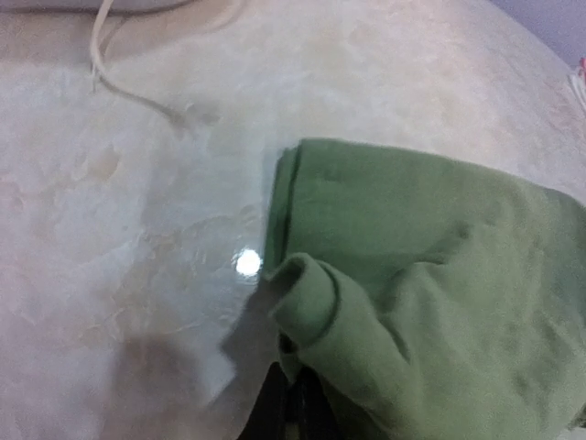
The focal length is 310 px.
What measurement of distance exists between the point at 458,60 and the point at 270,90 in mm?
215

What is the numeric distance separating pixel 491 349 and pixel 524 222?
10.9 centimetres

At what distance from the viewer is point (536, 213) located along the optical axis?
0.677ft

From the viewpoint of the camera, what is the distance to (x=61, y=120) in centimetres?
13.7

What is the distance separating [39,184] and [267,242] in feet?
0.404

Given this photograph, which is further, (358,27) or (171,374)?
(358,27)

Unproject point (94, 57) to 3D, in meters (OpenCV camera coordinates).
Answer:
(-0.125, -0.100, 0.154)

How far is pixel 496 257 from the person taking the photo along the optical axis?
17.1cm

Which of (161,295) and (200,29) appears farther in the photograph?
(200,29)

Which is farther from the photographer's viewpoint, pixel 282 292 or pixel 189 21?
pixel 189 21

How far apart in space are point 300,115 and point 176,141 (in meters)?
0.073

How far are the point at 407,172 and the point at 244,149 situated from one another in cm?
9.8

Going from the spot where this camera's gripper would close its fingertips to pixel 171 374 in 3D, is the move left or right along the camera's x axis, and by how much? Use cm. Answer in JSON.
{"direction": "left", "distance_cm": 5.2}

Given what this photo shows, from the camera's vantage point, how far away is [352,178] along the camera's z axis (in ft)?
0.546

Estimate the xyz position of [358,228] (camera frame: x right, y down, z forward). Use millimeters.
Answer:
(34, 7, 156)

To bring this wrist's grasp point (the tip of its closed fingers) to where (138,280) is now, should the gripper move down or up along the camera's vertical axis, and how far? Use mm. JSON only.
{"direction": "up", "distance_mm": 24}

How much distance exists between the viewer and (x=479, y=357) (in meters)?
0.145

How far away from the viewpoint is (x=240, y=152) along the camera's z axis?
0.521 ft

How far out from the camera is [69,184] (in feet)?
0.421

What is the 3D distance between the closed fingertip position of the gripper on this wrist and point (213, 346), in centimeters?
4.7

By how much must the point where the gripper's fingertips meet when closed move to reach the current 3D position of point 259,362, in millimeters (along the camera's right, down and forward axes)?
(-14, 12, 35)

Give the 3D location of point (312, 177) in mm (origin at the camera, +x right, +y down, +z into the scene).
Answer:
(11, -20, 160)

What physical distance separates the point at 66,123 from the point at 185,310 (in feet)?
0.399

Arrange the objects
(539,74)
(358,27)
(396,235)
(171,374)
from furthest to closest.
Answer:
(539,74), (358,27), (396,235), (171,374)

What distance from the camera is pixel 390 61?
0.221 meters

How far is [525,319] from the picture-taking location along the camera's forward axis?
16.5 cm

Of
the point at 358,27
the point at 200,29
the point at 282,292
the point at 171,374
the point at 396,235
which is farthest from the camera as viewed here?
the point at 358,27
